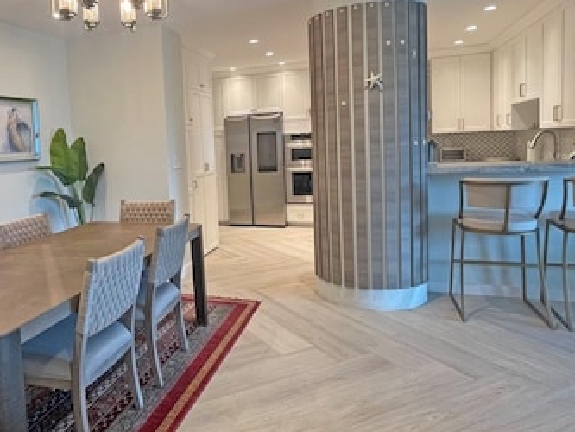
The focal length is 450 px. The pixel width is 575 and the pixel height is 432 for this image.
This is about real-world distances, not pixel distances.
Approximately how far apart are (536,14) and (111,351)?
15.7 ft

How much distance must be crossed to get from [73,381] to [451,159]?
5.95m

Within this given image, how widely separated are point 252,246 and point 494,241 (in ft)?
8.85

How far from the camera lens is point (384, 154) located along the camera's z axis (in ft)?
11.6

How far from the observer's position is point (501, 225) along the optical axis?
11.4 ft

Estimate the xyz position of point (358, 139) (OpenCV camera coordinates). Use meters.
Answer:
(0.48, -0.60, 3.56)

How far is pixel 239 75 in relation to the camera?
22.3 ft

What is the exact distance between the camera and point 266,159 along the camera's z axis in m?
6.83

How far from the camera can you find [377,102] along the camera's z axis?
11.4 ft

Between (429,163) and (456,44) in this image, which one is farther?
(456,44)

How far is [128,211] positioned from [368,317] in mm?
2014

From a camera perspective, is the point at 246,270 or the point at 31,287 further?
the point at 246,270

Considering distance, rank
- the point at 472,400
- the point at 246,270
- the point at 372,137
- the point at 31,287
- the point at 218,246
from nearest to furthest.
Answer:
the point at 31,287
the point at 472,400
the point at 372,137
the point at 246,270
the point at 218,246

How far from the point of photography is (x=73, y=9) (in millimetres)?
1912

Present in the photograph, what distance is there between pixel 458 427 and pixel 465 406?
0.19 metres

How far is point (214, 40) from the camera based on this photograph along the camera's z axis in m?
4.72

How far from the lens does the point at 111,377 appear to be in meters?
2.52

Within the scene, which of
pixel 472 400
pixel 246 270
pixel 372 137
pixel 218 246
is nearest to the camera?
pixel 472 400

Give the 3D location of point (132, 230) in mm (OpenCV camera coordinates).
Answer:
(-1138, 101, 3068)

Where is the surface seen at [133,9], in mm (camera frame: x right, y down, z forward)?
(-790, -1060, 2085)

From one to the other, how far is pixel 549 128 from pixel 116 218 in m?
4.11

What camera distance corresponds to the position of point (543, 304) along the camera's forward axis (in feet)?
12.6
